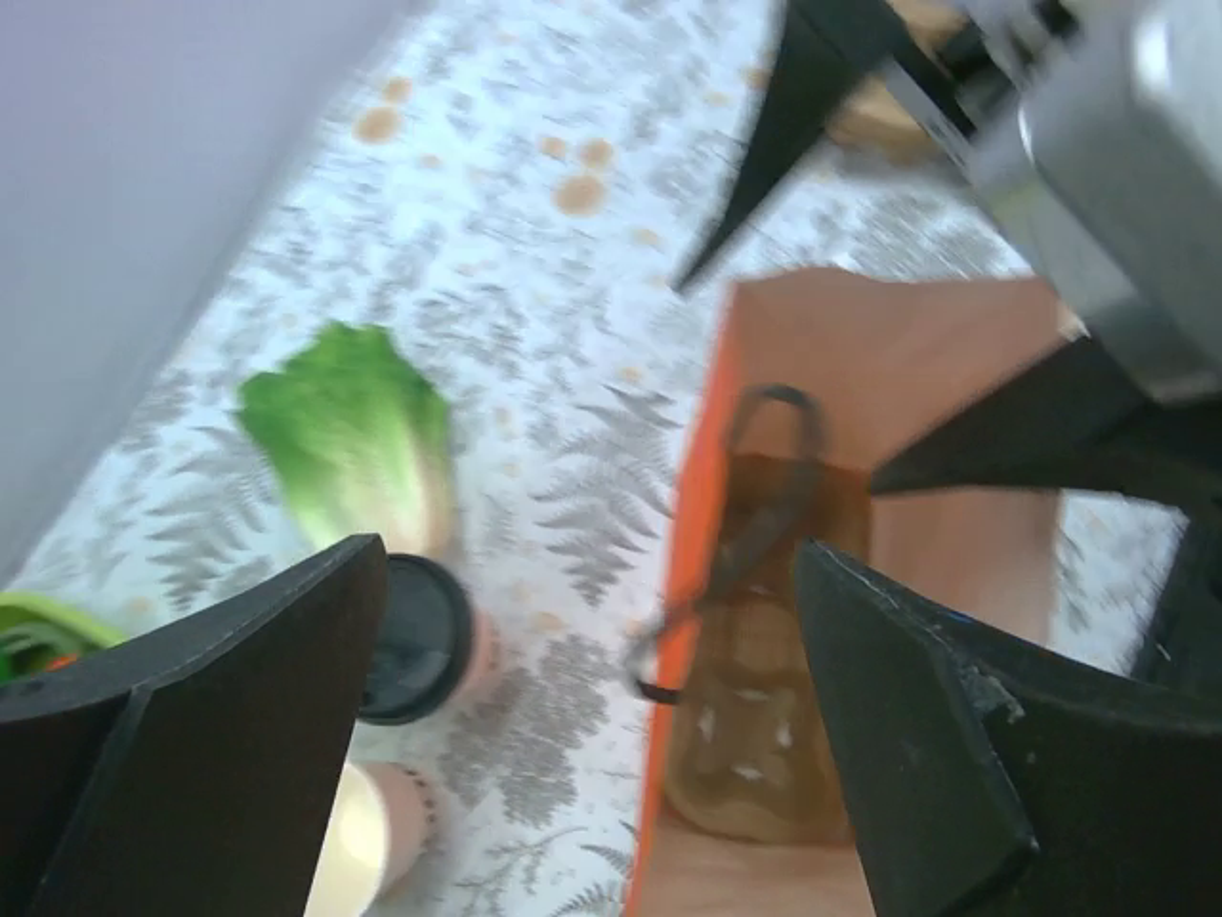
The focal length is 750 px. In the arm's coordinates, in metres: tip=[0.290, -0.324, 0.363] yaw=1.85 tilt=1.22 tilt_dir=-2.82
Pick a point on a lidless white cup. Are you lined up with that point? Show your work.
Lidless white cup: at (384, 812)
Where the gripper would land if it went straight down: (662, 677)
Gap right in the image ≈ -0.135 m
Gap up in the image ≈ -0.073 m
Image right, in the arm's axes = (cos(yaw), sin(yaw)) = (cos(1.85), sin(1.85)) = (-0.276, 0.961)
Image up, in the arm's axes = (-sin(yaw), cos(yaw)) = (-0.961, -0.276)
Move = gap right · image right + gap up · image up = -0.135 · (-0.276, 0.961) + (-0.073) · (-0.961, -0.276) = (0.107, -0.110) m
New position = tip + move = (0.290, -0.324) + (0.107, -0.110) = (0.397, -0.434) m
Distance to move = √(0.107² + (-0.110)²) = 0.153 m
Lined up (within 0.02 m)? 0.153 ≥ 0.02, so no
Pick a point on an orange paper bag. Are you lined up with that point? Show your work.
Orange paper bag: at (745, 820)
Where the gripper would land if it went straight down: (662, 677)
Gap right in the image ≈ 0.046 m
Gap up in the image ≈ -0.079 m
Image right, in the arm's axes = (cos(yaw), sin(yaw)) = (cos(1.85), sin(1.85)) = (-0.276, 0.961)
Image up, in the arm's axes = (-sin(yaw), cos(yaw)) = (-0.961, -0.276)
Move = gap right · image right + gap up · image up = 0.046 · (-0.276, 0.961) + (-0.079) · (-0.961, -0.276) = (0.063, 0.066) m
New position = tip + move = (0.290, -0.324) + (0.063, 0.066) = (0.353, -0.258) m
Distance to move = √(0.063² + 0.066²) = 0.091 m
Lined up (within 0.02 m)? 0.091 ≥ 0.02, so no
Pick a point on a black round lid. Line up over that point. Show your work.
Black round lid: at (422, 648)
Where the gripper would land if it went straight down: (662, 677)
Gap right in the image ≈ -0.117 m
Gap up in the image ≈ 0.006 m
Image right, in the arm's axes = (cos(yaw), sin(yaw)) = (cos(1.85), sin(1.85)) = (-0.276, 0.961)
Image up, in the arm's axes = (-sin(yaw), cos(yaw)) = (-0.961, -0.276)
Move = gap right · image right + gap up · image up = -0.117 · (-0.276, 0.961) + 0.006 · (-0.961, -0.276) = (0.027, -0.114) m
New position = tip + move = (0.290, -0.324) + (0.027, -0.114) = (0.317, -0.438) m
Distance to move = √(0.027² + (-0.114)²) = 0.117 m
Lined up before the move (within 0.02 m)? 0.117 ≥ 0.02, so no
